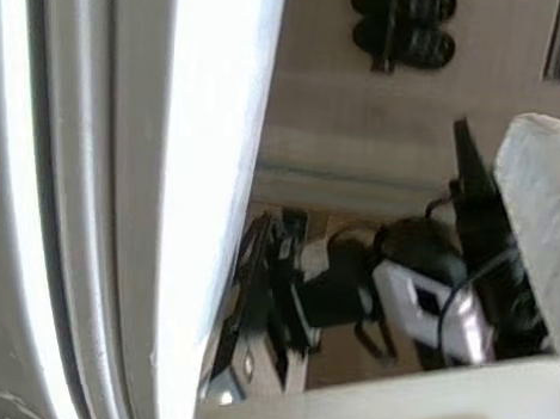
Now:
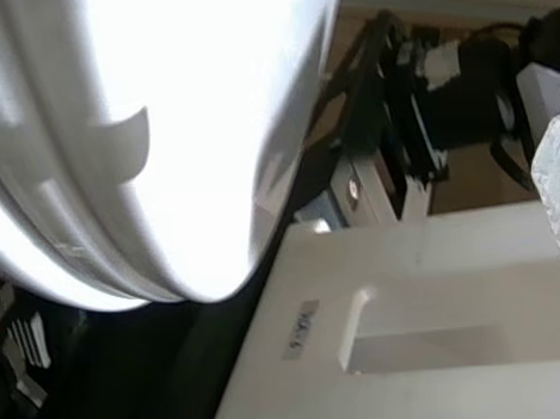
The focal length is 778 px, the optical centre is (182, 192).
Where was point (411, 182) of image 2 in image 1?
[292, 356]
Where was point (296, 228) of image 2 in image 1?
[207, 400]
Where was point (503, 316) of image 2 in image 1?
out of view
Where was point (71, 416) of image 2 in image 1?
out of view
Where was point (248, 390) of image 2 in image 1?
out of view
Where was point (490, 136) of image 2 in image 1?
[354, 318]
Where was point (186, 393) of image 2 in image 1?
out of view
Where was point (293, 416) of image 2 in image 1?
out of view
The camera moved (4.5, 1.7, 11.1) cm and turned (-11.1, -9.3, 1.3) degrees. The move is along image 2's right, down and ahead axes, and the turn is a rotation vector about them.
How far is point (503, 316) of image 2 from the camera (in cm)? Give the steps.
Match in image 1: out of view, so can't triangulate
Estimated depth ≈ 35.1 cm
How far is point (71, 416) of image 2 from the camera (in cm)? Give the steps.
Match in image 1: out of view, so can't triangulate
Estimated depth ≈ 43.7 cm
